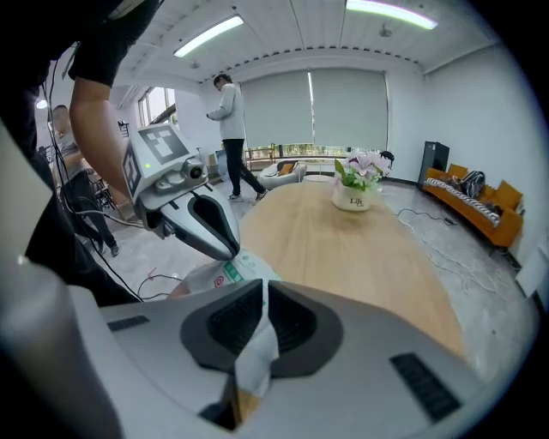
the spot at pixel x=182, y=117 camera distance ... 3046mm
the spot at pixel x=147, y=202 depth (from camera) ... 119mm
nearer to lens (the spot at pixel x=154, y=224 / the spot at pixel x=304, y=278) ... the spot at pixel x=154, y=224
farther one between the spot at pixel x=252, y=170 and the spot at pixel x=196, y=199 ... the spot at pixel x=252, y=170
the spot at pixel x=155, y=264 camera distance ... 848mm
